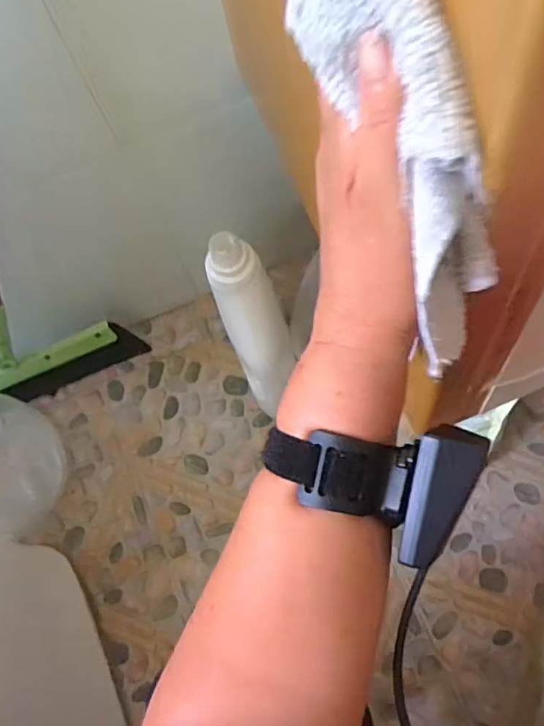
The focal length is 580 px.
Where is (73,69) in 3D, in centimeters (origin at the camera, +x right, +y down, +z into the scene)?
(-17.4, -25.2, 65.7)

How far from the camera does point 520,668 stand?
68.4 cm

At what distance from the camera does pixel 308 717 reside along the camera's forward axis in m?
0.233

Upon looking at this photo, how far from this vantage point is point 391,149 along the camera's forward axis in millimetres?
249

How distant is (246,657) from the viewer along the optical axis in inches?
9.71

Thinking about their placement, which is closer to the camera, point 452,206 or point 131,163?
point 452,206

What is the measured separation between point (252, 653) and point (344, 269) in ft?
0.578

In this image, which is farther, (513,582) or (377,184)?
(513,582)

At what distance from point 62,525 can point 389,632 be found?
50.1cm

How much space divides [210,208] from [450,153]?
66.3 centimetres

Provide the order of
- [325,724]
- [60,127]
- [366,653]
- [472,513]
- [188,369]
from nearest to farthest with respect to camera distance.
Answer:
[325,724] < [366,653] < [60,127] < [472,513] < [188,369]

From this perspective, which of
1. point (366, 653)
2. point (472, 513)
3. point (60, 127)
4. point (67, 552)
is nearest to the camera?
point (366, 653)

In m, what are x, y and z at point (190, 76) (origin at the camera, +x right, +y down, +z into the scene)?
(-0.076, -0.281, 0.729)

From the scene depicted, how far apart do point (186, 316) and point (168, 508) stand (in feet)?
0.989

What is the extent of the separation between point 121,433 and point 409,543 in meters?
0.715

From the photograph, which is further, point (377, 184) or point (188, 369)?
point (188, 369)

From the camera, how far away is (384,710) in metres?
0.684

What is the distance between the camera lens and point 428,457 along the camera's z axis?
0.264 meters

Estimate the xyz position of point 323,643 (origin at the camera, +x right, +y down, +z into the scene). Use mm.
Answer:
(23, 129, 245)

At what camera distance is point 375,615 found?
270 millimetres

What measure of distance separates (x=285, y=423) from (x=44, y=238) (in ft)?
1.886

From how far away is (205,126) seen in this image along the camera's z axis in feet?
2.551

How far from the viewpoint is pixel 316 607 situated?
0.250 m
